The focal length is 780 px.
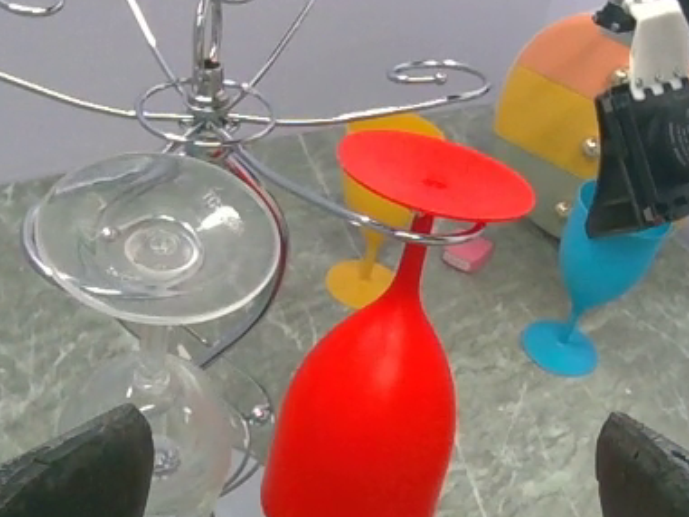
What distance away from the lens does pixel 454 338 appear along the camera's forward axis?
72.1 centimetres

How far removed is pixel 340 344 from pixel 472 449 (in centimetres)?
34.3

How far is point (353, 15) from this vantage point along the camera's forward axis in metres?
0.914

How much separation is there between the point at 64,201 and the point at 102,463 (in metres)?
0.132

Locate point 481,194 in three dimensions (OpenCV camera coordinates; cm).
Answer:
(5.1, -2.3, 28.6)

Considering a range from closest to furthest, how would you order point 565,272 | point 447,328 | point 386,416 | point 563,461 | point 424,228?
point 424,228
point 386,416
point 563,461
point 565,272
point 447,328

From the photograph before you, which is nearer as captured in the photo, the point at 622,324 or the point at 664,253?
the point at 622,324

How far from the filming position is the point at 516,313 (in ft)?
2.505

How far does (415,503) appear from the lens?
12.81 inches

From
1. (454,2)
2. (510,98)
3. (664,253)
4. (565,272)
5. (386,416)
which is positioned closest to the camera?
(386,416)

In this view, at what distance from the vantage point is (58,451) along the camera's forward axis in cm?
11.7

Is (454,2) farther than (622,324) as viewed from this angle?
Yes

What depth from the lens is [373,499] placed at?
315 mm

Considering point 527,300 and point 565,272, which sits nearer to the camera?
point 565,272

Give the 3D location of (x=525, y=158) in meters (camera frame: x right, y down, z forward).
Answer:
(0.194, -0.106, 0.832)

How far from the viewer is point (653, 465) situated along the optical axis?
11.0 centimetres

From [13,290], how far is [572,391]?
1.627ft

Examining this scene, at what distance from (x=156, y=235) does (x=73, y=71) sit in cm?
59.7

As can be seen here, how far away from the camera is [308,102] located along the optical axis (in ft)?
3.125

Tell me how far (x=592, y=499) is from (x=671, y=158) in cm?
27.6

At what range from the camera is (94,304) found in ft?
0.719

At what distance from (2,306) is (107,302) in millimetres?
501

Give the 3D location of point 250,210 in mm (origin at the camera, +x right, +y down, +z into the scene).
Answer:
(-30, -15, 258)
